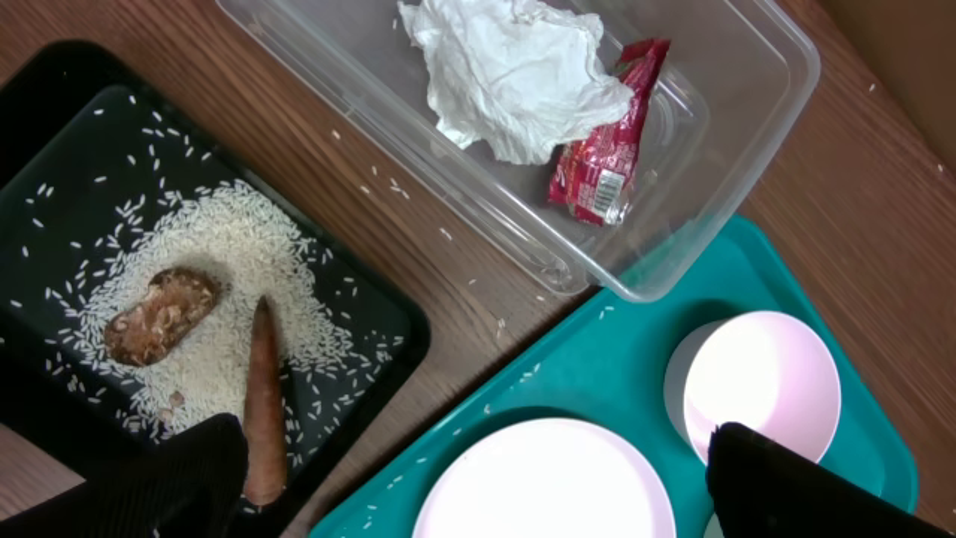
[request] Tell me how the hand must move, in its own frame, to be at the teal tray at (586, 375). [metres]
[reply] right 0.077 / down 0.152 / forward 0.213
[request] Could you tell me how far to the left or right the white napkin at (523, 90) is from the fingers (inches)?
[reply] right 1.1
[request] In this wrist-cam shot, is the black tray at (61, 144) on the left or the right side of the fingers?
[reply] left
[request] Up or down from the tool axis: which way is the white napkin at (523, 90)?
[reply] up
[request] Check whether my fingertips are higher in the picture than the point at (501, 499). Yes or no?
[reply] yes
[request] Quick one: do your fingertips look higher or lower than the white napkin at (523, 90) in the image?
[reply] lower
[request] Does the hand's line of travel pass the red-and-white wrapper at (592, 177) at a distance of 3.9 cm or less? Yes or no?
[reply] no
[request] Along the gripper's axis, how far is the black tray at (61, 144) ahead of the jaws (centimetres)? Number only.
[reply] 22.4
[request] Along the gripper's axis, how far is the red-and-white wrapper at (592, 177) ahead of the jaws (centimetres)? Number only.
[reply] 25.8
